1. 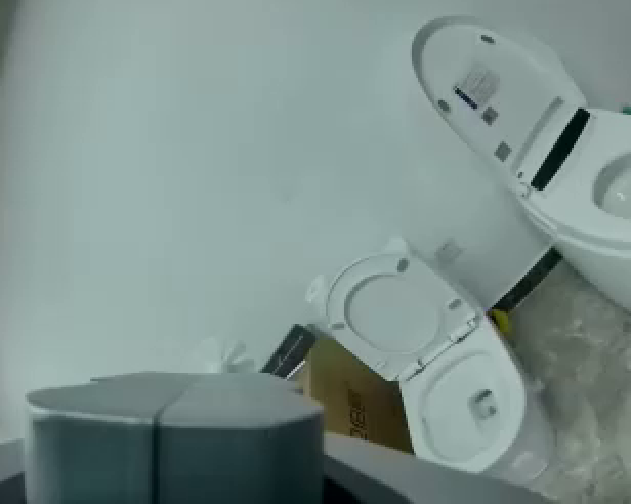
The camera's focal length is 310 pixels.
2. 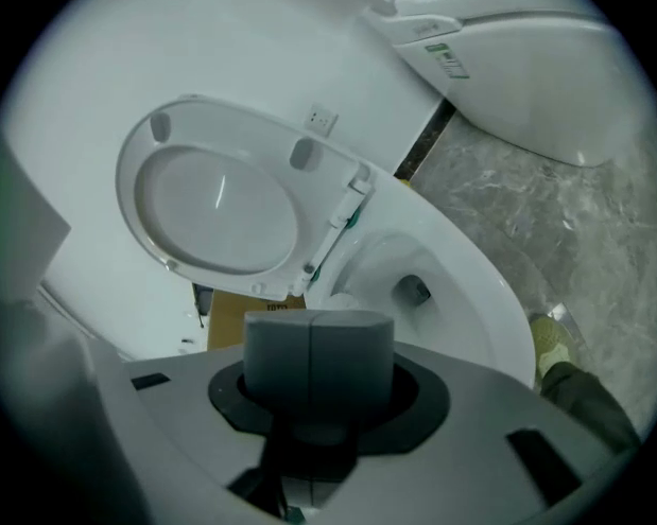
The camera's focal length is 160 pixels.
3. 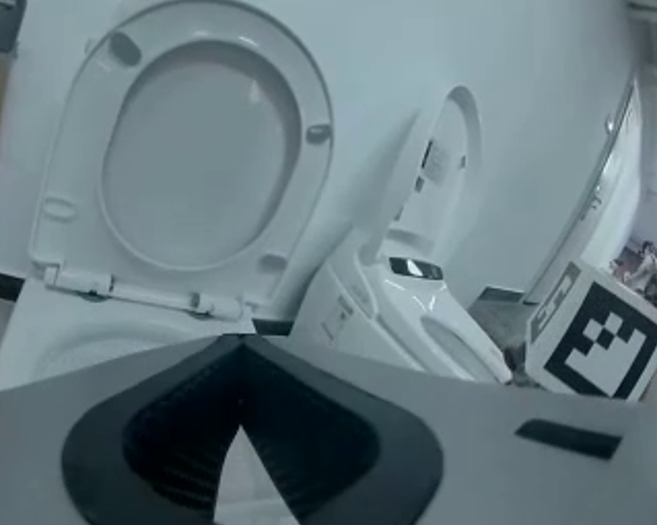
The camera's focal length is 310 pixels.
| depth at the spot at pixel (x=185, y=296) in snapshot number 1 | 131.5 cm |
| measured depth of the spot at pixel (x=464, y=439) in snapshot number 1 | 81.4 cm |
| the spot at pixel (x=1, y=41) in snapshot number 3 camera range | 19.8 cm |
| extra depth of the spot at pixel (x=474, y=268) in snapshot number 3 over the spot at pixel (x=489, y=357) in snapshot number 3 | 77.7 cm |
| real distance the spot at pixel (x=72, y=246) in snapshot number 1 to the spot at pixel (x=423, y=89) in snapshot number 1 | 164.1 cm |
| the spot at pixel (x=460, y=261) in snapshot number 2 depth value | 13.2 cm |
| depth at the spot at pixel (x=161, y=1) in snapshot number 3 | 21.9 cm |
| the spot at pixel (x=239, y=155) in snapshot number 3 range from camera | 37.0 cm |
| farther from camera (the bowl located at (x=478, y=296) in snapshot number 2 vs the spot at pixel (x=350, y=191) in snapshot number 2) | the spot at pixel (x=350, y=191) in snapshot number 2 |
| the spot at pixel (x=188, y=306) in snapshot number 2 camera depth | 72.9 cm |
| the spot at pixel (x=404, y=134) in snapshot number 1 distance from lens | 104.5 cm |
